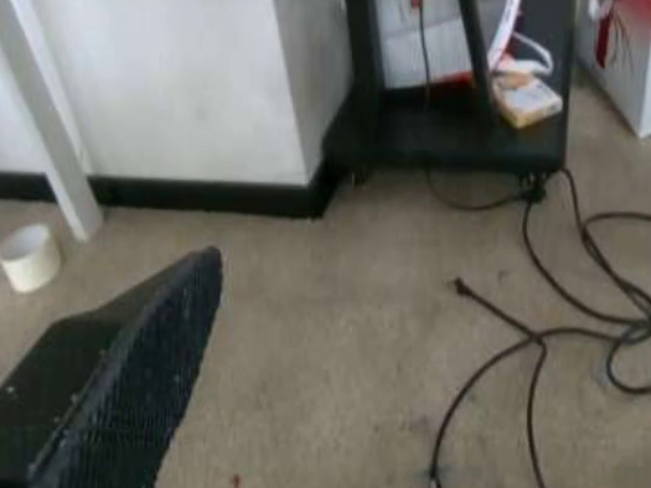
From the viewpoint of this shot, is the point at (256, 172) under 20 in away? no
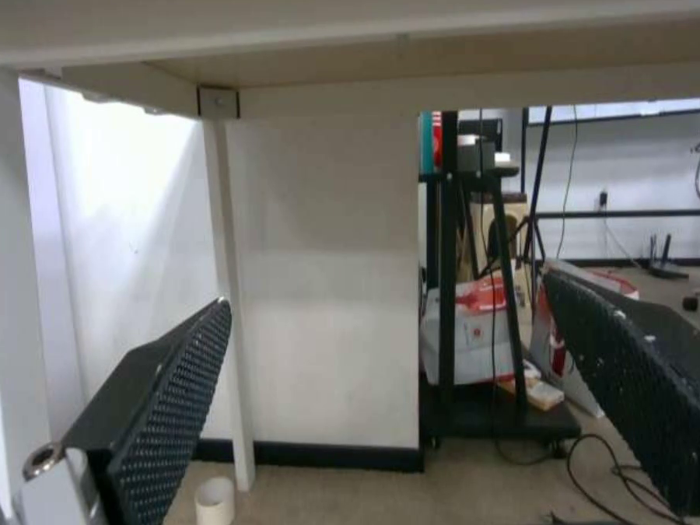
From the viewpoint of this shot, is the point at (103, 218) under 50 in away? yes
